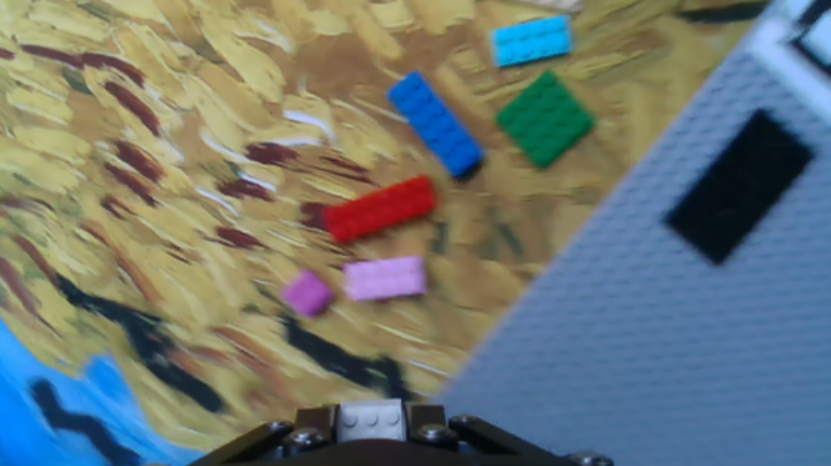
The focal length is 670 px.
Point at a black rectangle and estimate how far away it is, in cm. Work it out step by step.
Position in the image: (760, 163)
Edges: (691, 243), (786, 133)
Apparent size = sqrt((786 - 691)^2 + (243 - 133)^2) = 145 px
Actual size ≈ 6.2 cm
Depth = focal length * actual size / apparent size = 670 * 6.2 / 145 = 28.6 cm
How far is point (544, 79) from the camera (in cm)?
29.1
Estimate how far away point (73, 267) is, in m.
0.302
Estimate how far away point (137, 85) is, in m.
0.304
